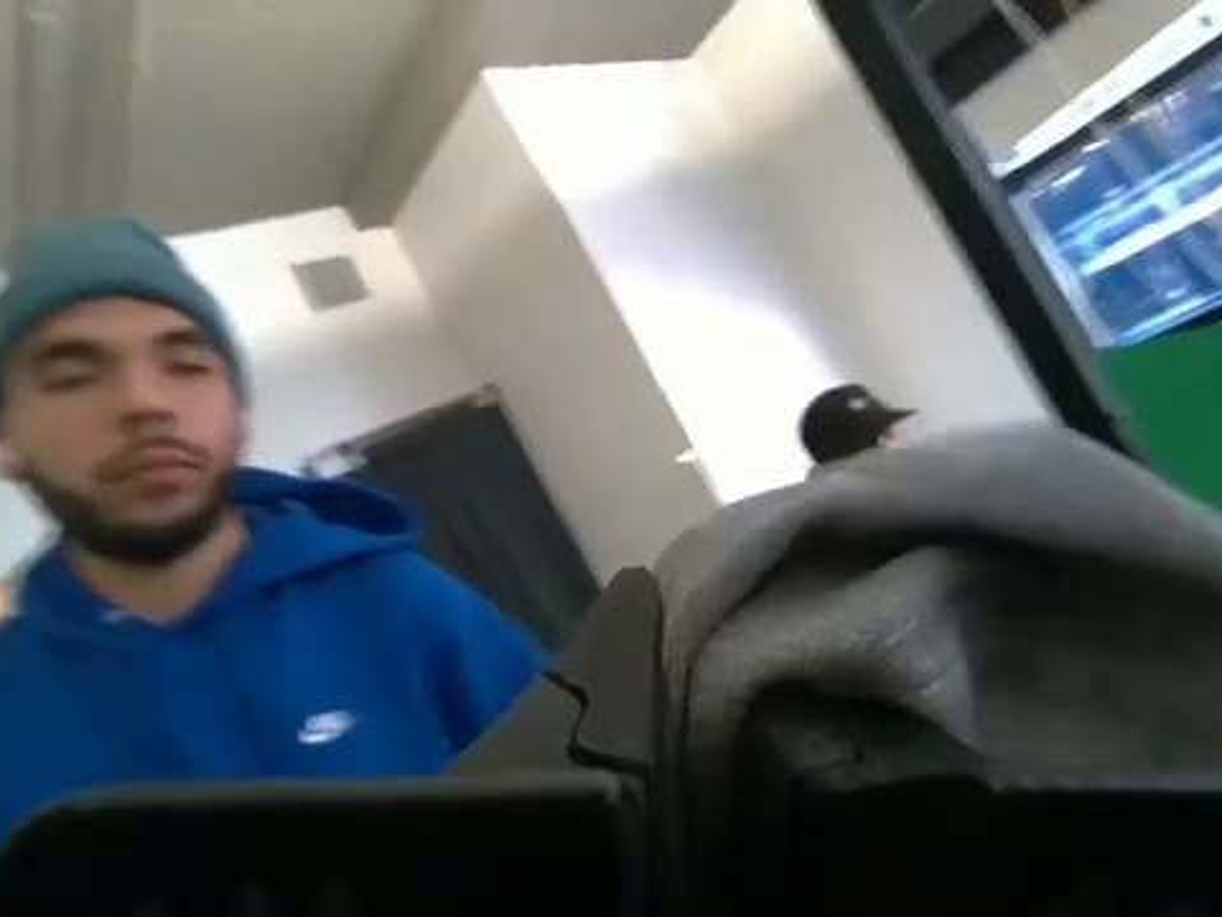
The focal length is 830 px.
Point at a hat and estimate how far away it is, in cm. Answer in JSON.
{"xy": [849, 419], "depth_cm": 161.3}
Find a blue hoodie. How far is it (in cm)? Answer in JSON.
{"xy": [344, 663], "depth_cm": 69.5}
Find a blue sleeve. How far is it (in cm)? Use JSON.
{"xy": [487, 661], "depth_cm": 74.7}
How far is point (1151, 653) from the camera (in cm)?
10.4
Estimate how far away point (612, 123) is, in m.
3.498
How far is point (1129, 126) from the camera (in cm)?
326.0
